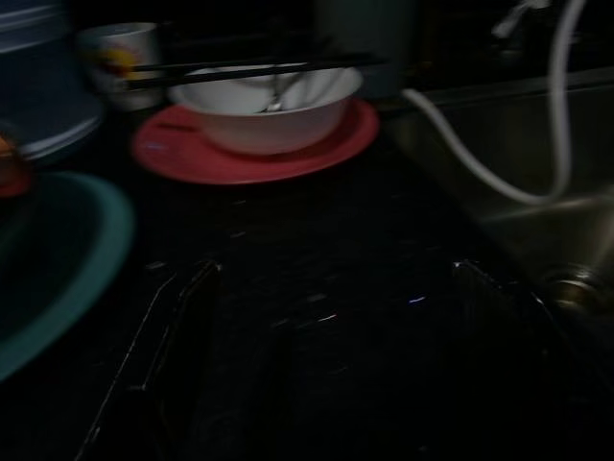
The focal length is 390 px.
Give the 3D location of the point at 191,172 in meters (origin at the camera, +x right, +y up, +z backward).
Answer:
(-0.097, 0.042, -0.312)

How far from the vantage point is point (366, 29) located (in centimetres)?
40.4

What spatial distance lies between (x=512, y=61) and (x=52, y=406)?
0.64 m

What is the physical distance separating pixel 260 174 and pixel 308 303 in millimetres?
139

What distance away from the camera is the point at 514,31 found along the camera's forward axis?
54.2cm

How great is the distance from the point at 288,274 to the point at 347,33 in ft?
0.97

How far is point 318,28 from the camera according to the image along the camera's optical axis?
1.420 ft

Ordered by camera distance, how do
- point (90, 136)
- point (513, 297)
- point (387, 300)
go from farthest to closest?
1. point (90, 136)
2. point (387, 300)
3. point (513, 297)

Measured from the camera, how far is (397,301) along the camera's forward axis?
20.8 centimetres

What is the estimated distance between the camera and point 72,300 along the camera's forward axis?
0.20 m

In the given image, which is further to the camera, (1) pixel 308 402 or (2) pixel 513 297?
(1) pixel 308 402

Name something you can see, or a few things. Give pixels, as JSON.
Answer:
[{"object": "bowl", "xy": [264, 109]}]

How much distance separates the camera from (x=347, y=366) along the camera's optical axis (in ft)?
0.58

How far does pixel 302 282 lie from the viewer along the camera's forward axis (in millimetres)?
222

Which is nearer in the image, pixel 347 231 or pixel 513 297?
pixel 513 297

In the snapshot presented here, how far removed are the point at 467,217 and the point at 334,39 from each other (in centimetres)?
25.7

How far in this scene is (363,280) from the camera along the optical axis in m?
0.22

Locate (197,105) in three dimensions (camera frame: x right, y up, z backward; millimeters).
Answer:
(-103, 106, -347)
